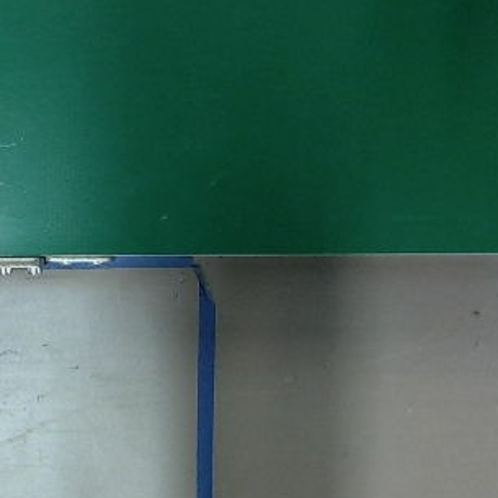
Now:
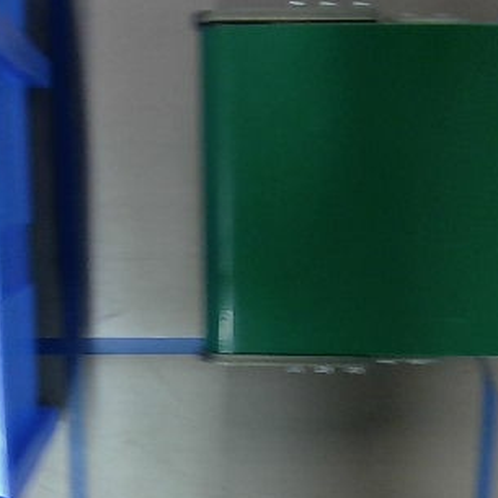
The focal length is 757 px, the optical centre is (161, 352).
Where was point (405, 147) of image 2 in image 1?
[60, 49]
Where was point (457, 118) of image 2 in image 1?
[109, 21]
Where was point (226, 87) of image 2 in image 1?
out of view
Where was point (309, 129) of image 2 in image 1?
out of view
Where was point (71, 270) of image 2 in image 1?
out of view
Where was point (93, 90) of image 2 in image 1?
out of view
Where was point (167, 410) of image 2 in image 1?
out of view
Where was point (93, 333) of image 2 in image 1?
out of view
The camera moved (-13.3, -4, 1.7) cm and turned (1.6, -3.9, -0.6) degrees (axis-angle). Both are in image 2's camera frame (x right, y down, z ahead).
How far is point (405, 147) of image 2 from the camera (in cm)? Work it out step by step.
Match in image 1: (60, 49)
Lens distortion: small
Without the rotation = (60, 49) rotated by (-1.6, 3.9, 0.6) degrees = (116, 74)
Shift in x = 116 - 405 = -289 px
Pixels from centre = 116 - 161 = -45 px
Depth = (focal length * move right - pixels from centre * move ahead) / shift = (757 * (-13.3) - (-45) * 1.7) / (-289) = (-10068.1 - (-76.5)) / (-289) = -9991.6 / (-289) = 34.6 cm
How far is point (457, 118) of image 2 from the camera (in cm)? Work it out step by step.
Match in image 1: (109, 21)
Lens distortion: small
Without the rotation = (109, 21) rotated by (-1.6, 3.9, 0.6) degrees = (164, 46)
Shift in x = 164 - 457 = -293 px
Pixels from centre = 164 - 161 = 3 px
Depth = (focal length * move right - pixels from centre * move ahead) / shift = (757 * (-13.3) - 3 * 1.7) / (-293) = (-10068.1 - 5.1) / (-293) = -10073.2 / (-293) = 34.4 cm
